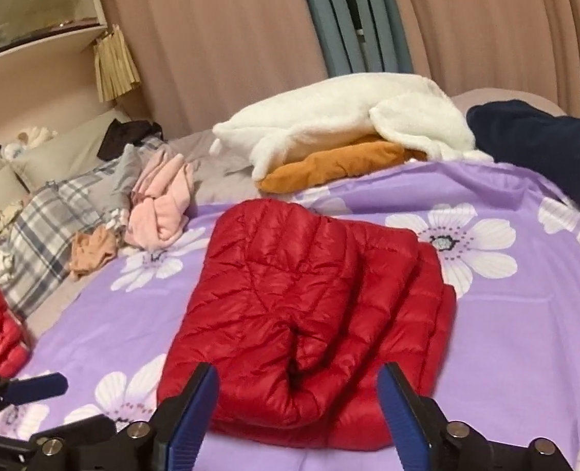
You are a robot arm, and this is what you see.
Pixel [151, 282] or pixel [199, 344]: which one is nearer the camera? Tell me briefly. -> Between pixel [151, 282] and pixel [199, 344], the one closer to the camera is pixel [199, 344].
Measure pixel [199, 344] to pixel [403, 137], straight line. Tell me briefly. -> Pixel [199, 344] and pixel [403, 137] are 49.2 cm apart.
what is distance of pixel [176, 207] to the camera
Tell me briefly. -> The estimated depth of pixel [176, 207] from the camera is 75.5 cm.
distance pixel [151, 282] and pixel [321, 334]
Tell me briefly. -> As the crow flies, pixel [151, 282] to pixel [321, 334] is 48.3 cm.
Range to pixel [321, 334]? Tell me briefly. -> Pixel [321, 334] lies at roughly 22.4 cm from the camera.
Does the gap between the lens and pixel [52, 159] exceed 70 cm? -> Yes
